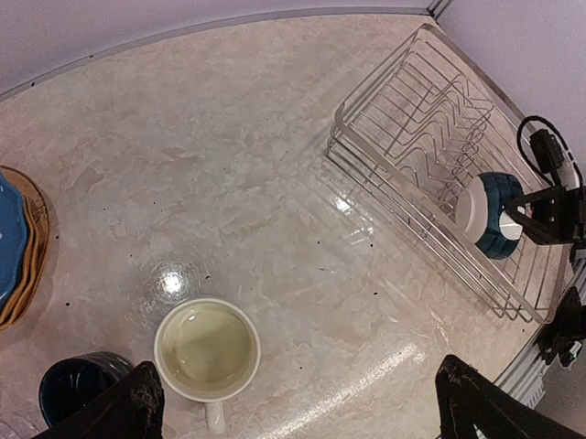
Say which is more distant from the camera: pixel <395, 258> or pixel <115, 224>. Format: JSON
Answer:
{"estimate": "pixel <395, 258>"}
Pixel <443, 251> and pixel <188, 368>: distance? Answer in centimetres. Format: JSON
Answer:
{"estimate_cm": 37.1}
Estimate the distance between the camera and pixel <443, 251>. Answer in centimetres. Format: JSON
Answer:
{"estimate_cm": 43.6}
Of pixel <188, 368> and pixel <291, 145>, which is a longer way from the camera? Format: JSON
Answer:
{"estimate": "pixel <291, 145>"}
the depth at pixel <222, 318>? Answer in centimetres. Format: JSON
Answer:
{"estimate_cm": 33.2}
